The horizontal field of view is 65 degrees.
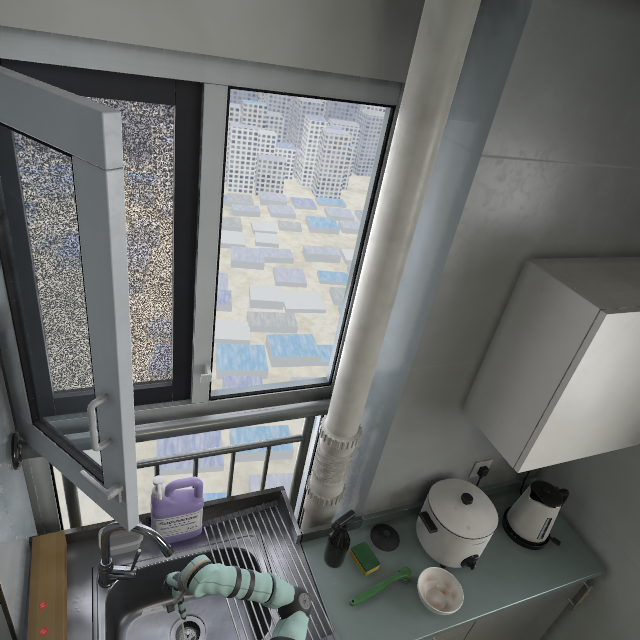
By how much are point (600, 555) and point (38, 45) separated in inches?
92.20

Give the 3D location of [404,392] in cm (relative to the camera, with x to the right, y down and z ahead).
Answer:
(25.7, 22.0, 151.1)

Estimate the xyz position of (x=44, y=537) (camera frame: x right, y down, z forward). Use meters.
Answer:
(-0.847, 0.669, 1.529)

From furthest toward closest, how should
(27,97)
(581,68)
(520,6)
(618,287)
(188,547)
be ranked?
(188,547) > (618,287) > (581,68) > (520,6) > (27,97)

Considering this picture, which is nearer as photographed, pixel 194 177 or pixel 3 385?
pixel 194 177

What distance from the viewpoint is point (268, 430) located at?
48.130 meters

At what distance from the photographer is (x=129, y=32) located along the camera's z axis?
3.309 feet

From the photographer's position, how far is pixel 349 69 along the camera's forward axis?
3.955 feet

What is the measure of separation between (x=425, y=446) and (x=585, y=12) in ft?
4.231

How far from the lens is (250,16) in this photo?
3.508 ft

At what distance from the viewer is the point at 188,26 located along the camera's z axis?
1039 millimetres

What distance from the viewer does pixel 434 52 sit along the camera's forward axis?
1.021 meters

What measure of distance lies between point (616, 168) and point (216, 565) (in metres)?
1.437

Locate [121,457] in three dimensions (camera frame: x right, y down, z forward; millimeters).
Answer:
(-442, 306, 1108)

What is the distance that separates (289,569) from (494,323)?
103.7 cm

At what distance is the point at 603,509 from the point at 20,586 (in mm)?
1953

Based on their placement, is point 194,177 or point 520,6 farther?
point 194,177

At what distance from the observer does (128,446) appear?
109.9cm

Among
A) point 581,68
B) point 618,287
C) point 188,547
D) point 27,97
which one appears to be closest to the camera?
point 27,97

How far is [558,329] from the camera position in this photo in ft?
4.239

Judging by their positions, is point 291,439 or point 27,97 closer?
point 27,97

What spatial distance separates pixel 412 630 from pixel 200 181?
147.6 cm

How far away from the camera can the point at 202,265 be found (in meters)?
1.380
